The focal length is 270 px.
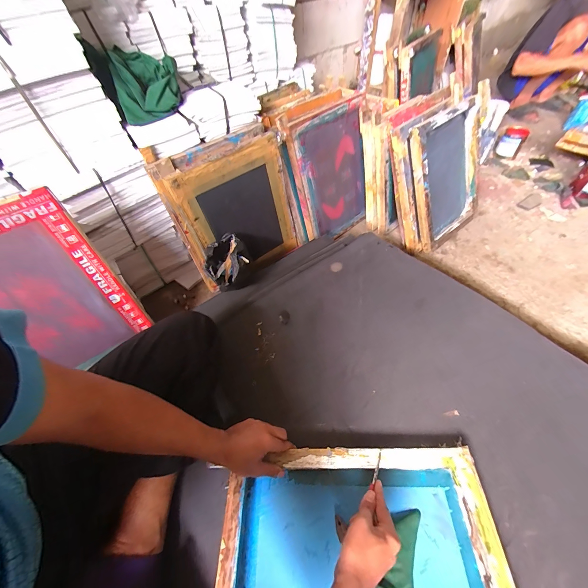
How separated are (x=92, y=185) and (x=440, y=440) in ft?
3.435

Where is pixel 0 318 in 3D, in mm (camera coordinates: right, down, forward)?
(-297, 24, 273)

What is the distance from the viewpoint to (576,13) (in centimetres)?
126.2

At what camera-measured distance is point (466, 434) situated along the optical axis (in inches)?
21.81

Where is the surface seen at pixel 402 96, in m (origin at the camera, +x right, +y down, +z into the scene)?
(0.513, -0.934, 1.275)

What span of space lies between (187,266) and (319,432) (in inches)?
29.88

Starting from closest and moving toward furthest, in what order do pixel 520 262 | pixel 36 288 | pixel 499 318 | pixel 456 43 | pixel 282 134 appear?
pixel 36 288 → pixel 499 318 → pixel 282 134 → pixel 520 262 → pixel 456 43

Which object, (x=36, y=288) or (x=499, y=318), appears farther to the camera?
(x=499, y=318)

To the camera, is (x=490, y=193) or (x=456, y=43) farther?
(x=456, y=43)

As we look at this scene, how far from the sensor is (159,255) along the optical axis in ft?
3.087

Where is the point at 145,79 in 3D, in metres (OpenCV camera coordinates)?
(-0.387, -0.557, 0.701)

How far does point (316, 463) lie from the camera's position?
1.699ft

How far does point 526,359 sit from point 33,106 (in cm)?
126.0

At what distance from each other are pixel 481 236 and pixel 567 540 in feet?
3.133

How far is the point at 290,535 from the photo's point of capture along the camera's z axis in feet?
1.584

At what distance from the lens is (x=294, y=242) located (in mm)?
1068

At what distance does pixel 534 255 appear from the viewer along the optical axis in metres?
1.004

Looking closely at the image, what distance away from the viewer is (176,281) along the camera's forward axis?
1.035m

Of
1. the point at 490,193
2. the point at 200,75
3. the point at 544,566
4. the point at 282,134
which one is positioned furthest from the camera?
the point at 490,193

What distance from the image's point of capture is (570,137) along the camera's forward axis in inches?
41.84

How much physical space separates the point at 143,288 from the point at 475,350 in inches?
41.57

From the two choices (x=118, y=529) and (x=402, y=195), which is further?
(x=402, y=195)

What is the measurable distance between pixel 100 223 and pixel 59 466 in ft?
2.040
